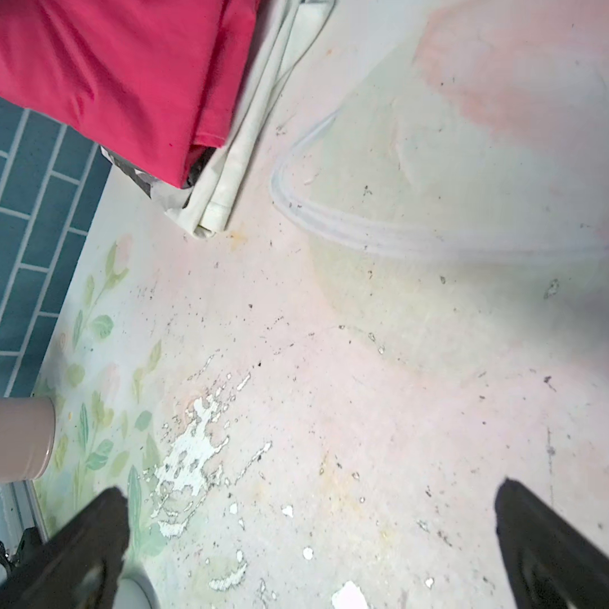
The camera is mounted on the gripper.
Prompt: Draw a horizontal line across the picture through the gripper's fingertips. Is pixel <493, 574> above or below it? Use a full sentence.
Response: Pixel <493, 574> appears below the gripper's fingertips in the picture.

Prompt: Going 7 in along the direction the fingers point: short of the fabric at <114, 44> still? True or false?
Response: true

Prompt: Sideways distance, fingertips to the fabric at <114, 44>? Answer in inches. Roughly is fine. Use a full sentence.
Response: With respect to the gripper tips, the lateral displacement of the fabric at <114, 44> is 5 in to the left.

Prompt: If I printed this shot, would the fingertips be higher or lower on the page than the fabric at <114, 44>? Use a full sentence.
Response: The fingertips are lower in the shot.

